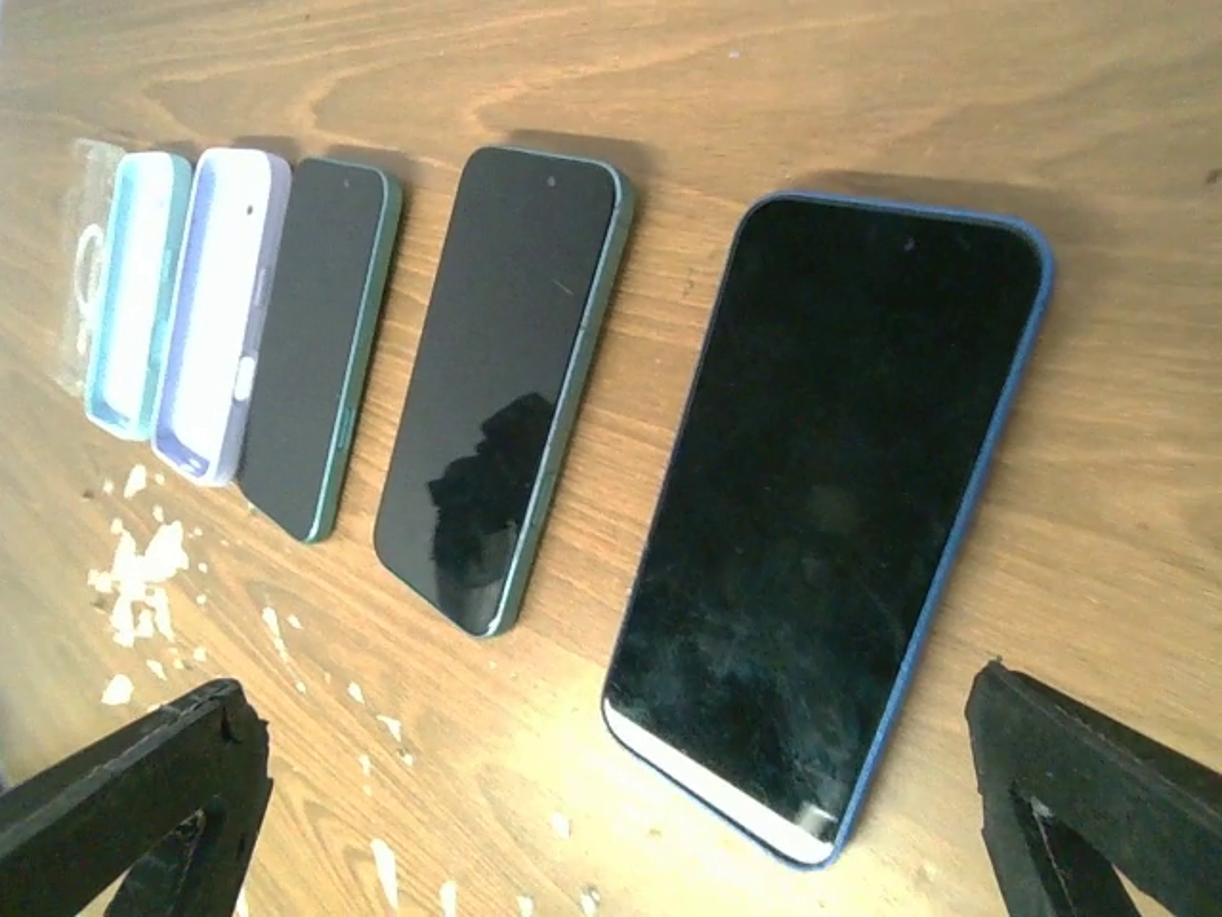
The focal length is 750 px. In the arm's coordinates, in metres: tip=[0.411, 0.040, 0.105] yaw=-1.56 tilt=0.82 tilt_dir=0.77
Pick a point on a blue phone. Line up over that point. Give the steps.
Blue phone: at (871, 339)
Going straight down, the gripper lands at: (844, 640)
Gap right in the image ≈ 0.011 m
Gap up in the image ≈ 0.064 m
Image right, in the arm's axes = (cos(yaw), sin(yaw)) = (cos(-1.56), sin(-1.56)) = (0.011, -1.000)
Image up, in the arm's axes = (-sin(yaw), cos(yaw)) = (1.000, 0.011)
Move = gap right * image right + gap up * image up = 0.011 * (0.011, -1.000) + 0.064 * (1.000, 0.011) = (0.064, -0.010) m
New position = tip + move = (0.411, 0.040) + (0.064, -0.010) = (0.475, 0.030) m
Length of the move = sqrt(0.064^2 + (-0.010)^2) = 0.065 m
Already lined up (within 0.02 m)? 0.065 >= 0.02, so no
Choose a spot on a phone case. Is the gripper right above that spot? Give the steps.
Phone case: at (239, 195)
Going straight down, the gripper lands at: (844, 640)
Gap right in the image ≈ -0.277 m
Gap up in the image ≈ 0.183 m
Image right, in the arm's axes = (cos(yaw), sin(yaw)) = (cos(-1.56), sin(-1.56)) = (0.011, -1.000)
Image up, in the arm's axes = (-sin(yaw), cos(yaw)) = (1.000, 0.011)
Move = gap right * image right + gap up * image up = -0.277 * (0.011, -1.000) + 0.183 * (1.000, 0.011) = (0.180, 0.279) m
New position = tip + move = (0.411, 0.040) + (0.180, 0.279) = (0.591, 0.319) m
Length of the move = sqrt(0.180^2 + 0.279^2) = 0.332 m
Lined up (within 0.02 m)? 0.332 >= 0.02, so no
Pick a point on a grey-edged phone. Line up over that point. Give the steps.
Grey-edged phone: at (541, 220)
Going straight down, the gripper lands at: (844, 640)
Gap right in the image ≈ -0.083 m
Gap up in the image ≈ 0.115 m
Image right, in the arm's axes = (cos(yaw), sin(yaw)) = (cos(-1.56), sin(-1.56)) = (0.011, -1.000)
Image up, in the arm's axes = (-sin(yaw), cos(yaw)) = (1.000, 0.011)
Move = gap right * image right + gap up * image up = -0.083 * (0.011, -1.000) + 0.115 * (1.000, 0.011) = (0.114, 0.084) m
New position = tip + move = (0.411, 0.040) + (0.114, 0.084) = (0.525, 0.124) m
Length of the move = sqrt(0.114^2 + 0.084^2) = 0.142 m
Already lined up (within 0.02 m)? 0.142 >= 0.02, so no
